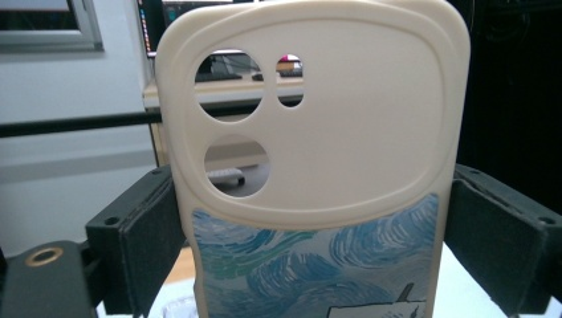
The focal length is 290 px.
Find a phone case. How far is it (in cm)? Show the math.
Position in the image: (312, 166)
Edges: (170, 159), (455, 159)
Size in the image = 455 - 170 = 285 px
Actual size ≈ 7.6 cm
Depth = focal length * actual size / size in the image = 290 * 7.6 / 285 = 7.7 cm
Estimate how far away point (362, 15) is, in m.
0.066
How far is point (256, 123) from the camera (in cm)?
7.2
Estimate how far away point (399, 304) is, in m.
0.086
